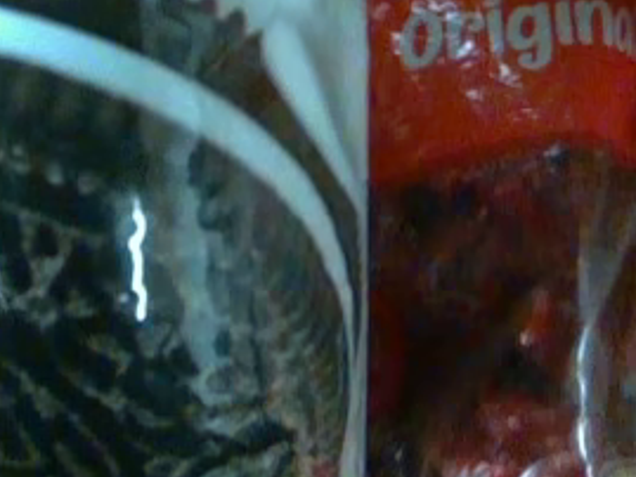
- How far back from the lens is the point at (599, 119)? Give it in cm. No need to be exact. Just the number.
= 9
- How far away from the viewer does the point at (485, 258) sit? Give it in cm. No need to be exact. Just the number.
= 9
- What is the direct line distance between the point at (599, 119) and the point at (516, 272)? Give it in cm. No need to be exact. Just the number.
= 2
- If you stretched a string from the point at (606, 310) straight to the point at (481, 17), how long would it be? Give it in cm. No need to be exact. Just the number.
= 4
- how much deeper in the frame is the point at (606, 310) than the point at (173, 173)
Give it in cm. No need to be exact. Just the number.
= 5
